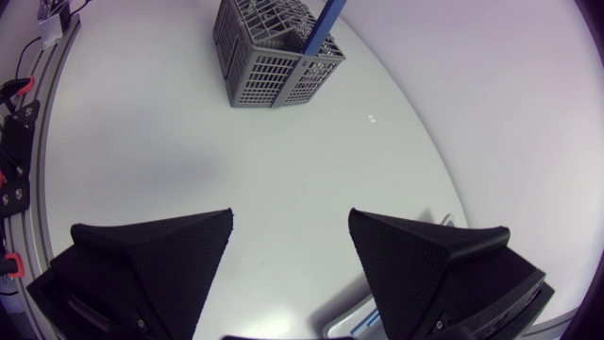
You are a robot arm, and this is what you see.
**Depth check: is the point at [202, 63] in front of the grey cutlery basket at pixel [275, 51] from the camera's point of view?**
nope

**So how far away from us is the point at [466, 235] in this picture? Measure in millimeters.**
Looks like 45 mm.

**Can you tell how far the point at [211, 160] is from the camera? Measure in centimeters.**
Depth: 26.2 cm.

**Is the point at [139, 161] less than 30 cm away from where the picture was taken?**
yep

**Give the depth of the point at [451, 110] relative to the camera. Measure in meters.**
Around 0.509 m.

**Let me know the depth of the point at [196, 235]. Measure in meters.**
It's about 0.070 m away.

